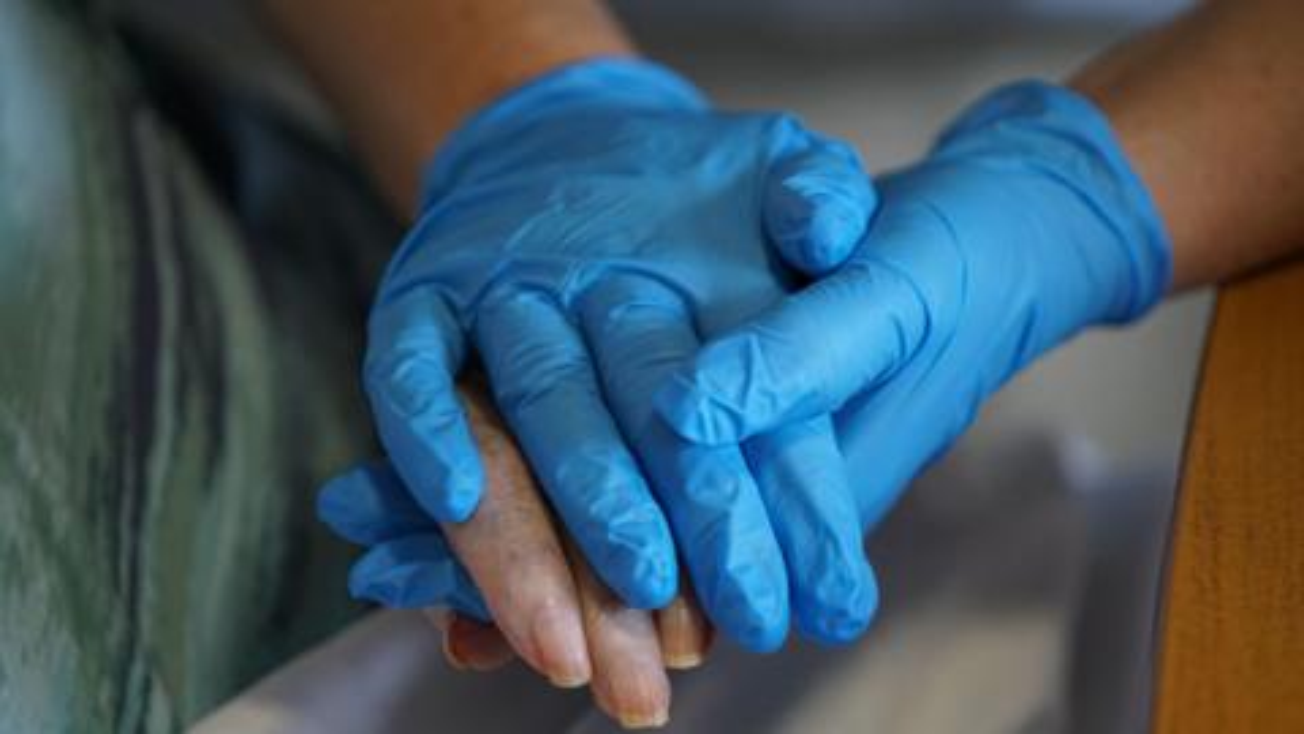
<question>What depth would a depth sensor at the camera report for the blue latex glove located at x=609, y=322?
(1) 236 mm
(2) 401 mm
(3) 681 mm
(4) 1159 mm</question>
<answer>(3) 681 mm</answer>
